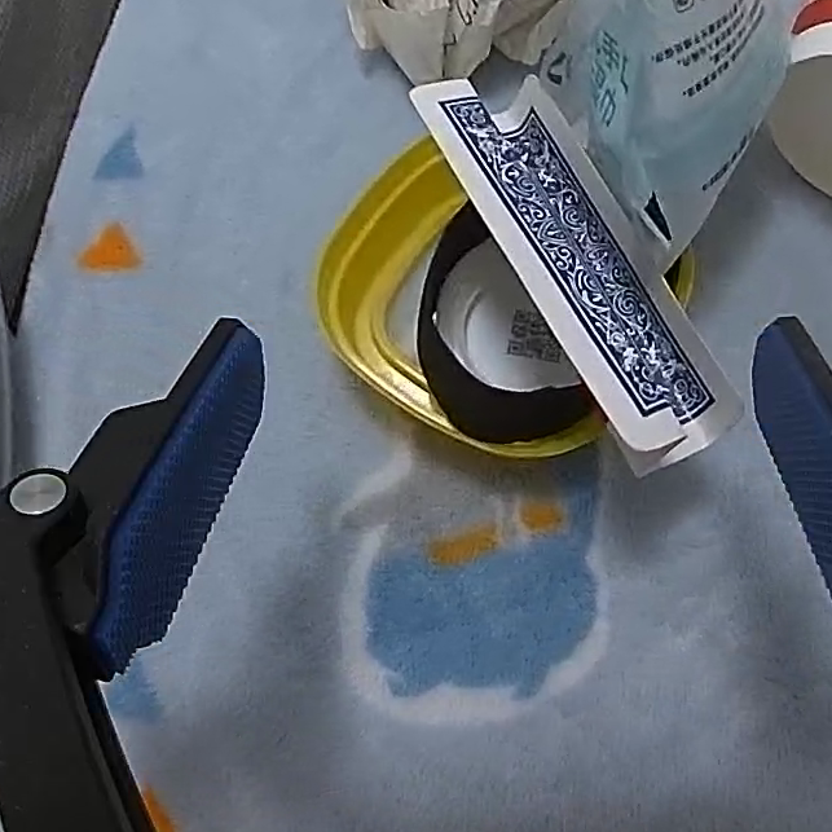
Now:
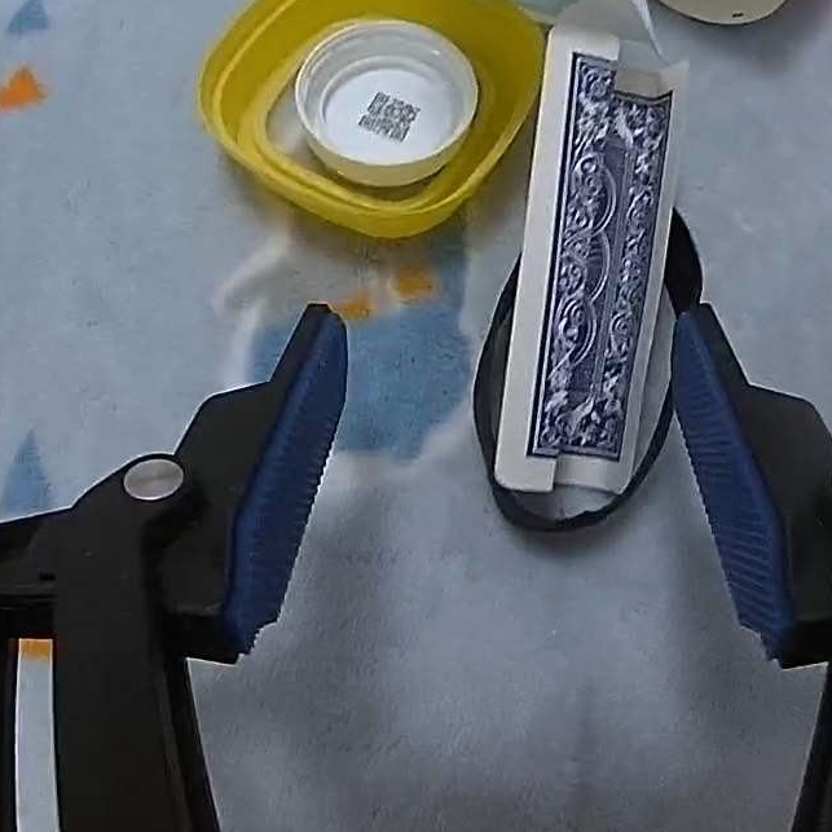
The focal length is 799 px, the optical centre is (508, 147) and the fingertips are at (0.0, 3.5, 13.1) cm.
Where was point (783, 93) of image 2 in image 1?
out of view
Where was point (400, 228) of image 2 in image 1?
[529, 453]
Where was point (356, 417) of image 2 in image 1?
[474, 654]
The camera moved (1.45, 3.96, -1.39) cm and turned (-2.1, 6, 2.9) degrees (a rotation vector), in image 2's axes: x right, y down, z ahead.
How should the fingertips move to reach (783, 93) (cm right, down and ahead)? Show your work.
Match in image 1: out of view, so can't triangulate
Depth by eye ≈ 20.6 cm
Right of the camera ≈ 7.4 cm
Down from the camera ≈ -1.4 cm
From the fingertips = (right, down, depth) - fingertips = (7.4, -1.4, 20.6) - (0.0, 3.5, 13.1) = (7.4, -4.9, 7.5) cm
Between the fingers? no
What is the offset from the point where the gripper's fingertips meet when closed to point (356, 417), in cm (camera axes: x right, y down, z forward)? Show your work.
Match in image 1: (474, 654)
Lens distortion: too large to triangulate
Depth by eye ≈ 14.6 cm
Right of the camera ≈ -2.9 cm
Down from the camera ≈ 5.2 cm
From the fingertips = (right, down, depth) - fingertips = (-2.9, 5.2, 14.6) - (0.0, 3.5, 13.1) = (-2.9, 1.7, 1.5) cm
Between the fingers? no
